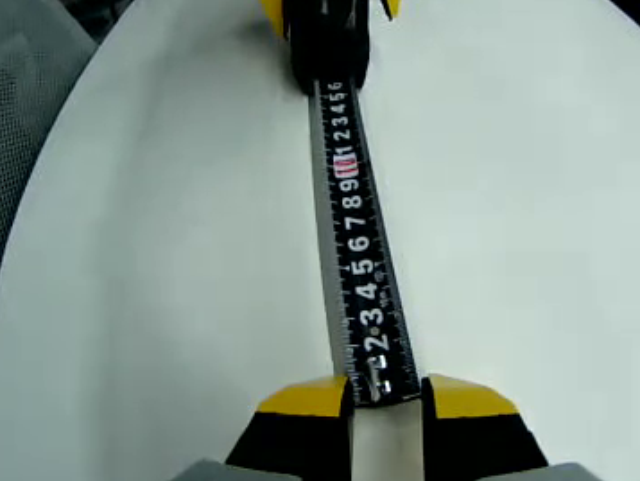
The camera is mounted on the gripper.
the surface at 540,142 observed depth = 7.2 inches
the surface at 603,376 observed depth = 4.7 inches
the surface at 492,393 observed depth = 3.6 inches
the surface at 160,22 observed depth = 11.3 inches
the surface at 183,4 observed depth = 11.8 inches
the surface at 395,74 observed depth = 8.5 inches
